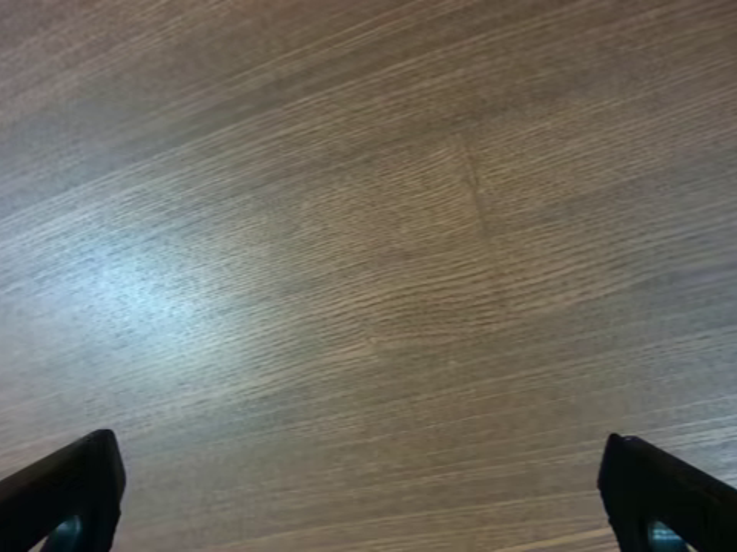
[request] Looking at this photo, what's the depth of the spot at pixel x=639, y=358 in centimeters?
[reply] 24.9 centimeters
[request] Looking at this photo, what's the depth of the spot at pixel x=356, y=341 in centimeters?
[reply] 27.5 centimeters
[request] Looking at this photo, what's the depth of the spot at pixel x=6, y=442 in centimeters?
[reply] 32.6 centimeters
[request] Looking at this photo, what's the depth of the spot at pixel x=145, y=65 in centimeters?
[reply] 28.3 centimeters
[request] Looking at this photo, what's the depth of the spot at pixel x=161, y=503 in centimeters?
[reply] 30.9 centimeters
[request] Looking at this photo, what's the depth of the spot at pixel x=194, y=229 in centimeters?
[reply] 28.7 centimeters
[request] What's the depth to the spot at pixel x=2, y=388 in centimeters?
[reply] 32.3 centimeters
